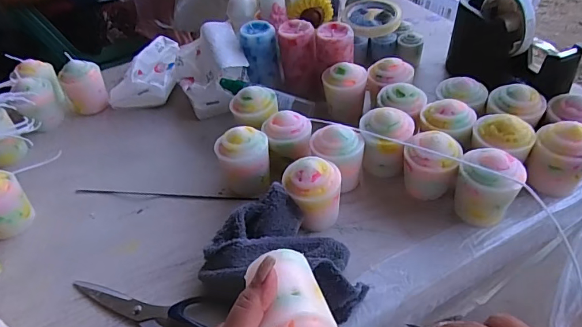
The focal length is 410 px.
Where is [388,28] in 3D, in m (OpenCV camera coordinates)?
(0.148, -0.206, 0.626)

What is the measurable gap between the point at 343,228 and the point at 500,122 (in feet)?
0.628

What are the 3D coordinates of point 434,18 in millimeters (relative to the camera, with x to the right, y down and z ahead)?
(255, -258, 730)

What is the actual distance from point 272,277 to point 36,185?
0.384 meters

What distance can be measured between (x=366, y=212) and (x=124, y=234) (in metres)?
0.267

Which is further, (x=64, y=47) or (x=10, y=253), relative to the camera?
(x=64, y=47)

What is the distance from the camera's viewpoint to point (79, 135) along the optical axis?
55.8 cm

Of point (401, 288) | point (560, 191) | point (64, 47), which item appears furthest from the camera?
point (64, 47)

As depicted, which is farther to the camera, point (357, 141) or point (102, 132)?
point (102, 132)

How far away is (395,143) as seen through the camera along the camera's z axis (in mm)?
429

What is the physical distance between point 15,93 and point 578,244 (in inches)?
27.36

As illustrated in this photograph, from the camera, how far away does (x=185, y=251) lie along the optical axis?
428 millimetres

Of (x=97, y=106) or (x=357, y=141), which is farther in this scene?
(x=97, y=106)

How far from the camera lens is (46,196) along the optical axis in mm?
497

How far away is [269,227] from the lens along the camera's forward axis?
15.12 inches

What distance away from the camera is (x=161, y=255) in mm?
427

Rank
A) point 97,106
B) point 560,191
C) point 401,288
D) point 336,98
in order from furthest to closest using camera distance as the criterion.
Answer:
point 97,106 > point 336,98 > point 560,191 > point 401,288

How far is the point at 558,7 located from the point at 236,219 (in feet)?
8.451

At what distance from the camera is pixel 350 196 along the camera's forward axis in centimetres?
46.1

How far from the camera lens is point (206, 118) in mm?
594

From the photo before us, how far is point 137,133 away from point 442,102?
396 mm

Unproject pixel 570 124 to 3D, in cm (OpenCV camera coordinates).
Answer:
(27.1, -3.8, 39.9)

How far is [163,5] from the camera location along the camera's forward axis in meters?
1.356
